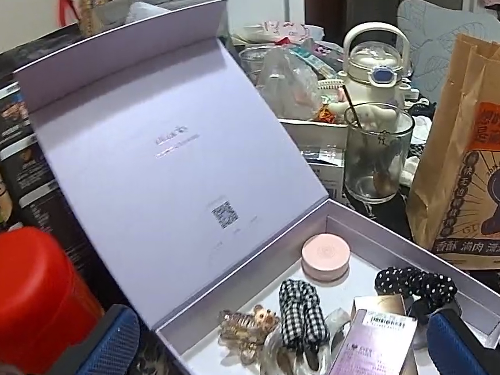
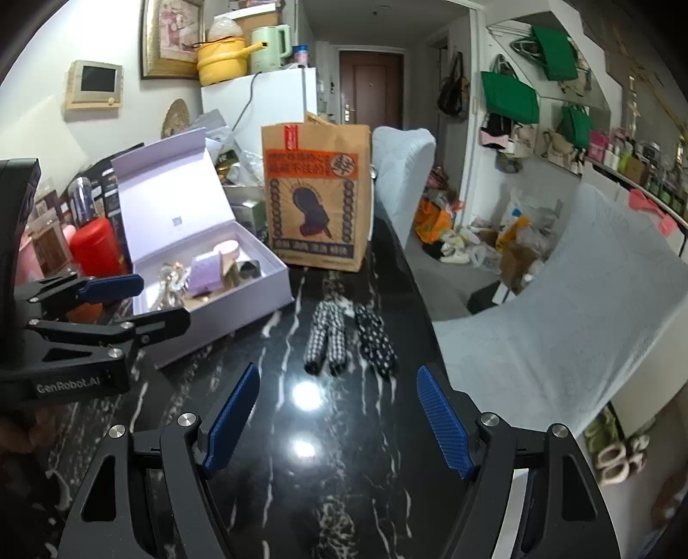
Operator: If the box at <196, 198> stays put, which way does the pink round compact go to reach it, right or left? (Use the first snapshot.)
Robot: left
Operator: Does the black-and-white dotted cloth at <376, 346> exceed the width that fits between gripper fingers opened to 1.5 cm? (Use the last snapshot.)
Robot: yes
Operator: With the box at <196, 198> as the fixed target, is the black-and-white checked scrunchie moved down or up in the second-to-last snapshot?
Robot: up
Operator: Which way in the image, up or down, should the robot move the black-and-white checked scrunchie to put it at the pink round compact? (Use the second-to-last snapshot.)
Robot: up
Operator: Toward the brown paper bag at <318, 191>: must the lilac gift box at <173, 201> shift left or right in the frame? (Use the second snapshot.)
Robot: right
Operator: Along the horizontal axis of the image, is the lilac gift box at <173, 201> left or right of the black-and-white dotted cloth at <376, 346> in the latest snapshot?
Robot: left
